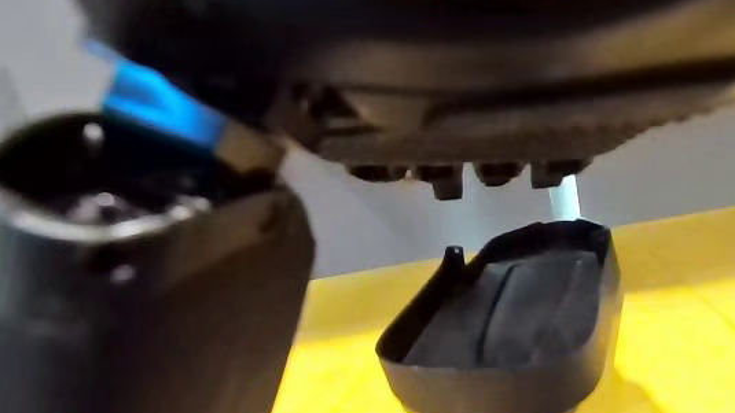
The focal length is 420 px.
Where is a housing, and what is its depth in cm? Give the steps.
Pixel: (506, 339)
Edges: (376, 348), (618, 315)
Size in the image = sqrt((618 - 376)^2 + (348 - 315)^2) = 244 px
Physical size: about 16.2 cm
Distance = focal length * physical size / size in the image = 420 * 16.2 / 244 = 27.9 cm
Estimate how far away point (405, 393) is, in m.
0.227
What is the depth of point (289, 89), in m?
0.051
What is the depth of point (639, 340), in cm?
25.7
